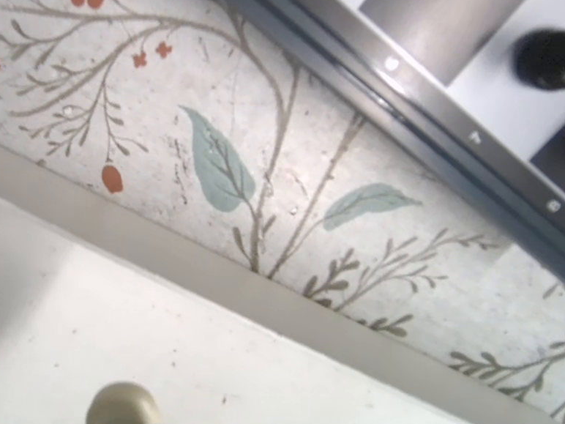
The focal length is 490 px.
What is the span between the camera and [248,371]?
0.166m

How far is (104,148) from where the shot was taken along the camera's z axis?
129 mm

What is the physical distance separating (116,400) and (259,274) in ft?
0.208

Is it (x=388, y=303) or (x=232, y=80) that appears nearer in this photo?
(x=232, y=80)

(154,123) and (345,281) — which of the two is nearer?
(154,123)

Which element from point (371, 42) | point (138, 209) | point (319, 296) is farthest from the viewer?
point (319, 296)

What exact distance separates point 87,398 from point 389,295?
0.100 metres

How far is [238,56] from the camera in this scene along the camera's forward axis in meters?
0.130

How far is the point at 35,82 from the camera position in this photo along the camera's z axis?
0.384 feet

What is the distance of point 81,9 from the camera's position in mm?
114

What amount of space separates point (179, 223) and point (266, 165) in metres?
0.029

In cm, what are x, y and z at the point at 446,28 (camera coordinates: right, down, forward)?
(3.3, -3.7, 12.0)

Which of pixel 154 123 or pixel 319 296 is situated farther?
pixel 319 296

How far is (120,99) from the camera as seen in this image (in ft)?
0.412

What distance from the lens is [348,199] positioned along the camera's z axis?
0.507ft

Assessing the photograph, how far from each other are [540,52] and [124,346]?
126mm

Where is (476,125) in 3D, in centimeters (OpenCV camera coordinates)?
(4.1, -1.9, 13.2)

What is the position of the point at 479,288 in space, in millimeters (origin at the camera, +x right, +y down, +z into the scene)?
(55, 21, 178)

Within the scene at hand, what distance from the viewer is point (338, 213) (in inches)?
6.13

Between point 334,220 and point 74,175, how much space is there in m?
0.076

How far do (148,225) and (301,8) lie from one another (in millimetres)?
63

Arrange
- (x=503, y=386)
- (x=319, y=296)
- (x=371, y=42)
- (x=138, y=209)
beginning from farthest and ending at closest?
(x=503, y=386), (x=319, y=296), (x=138, y=209), (x=371, y=42)

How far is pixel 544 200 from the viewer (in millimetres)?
144
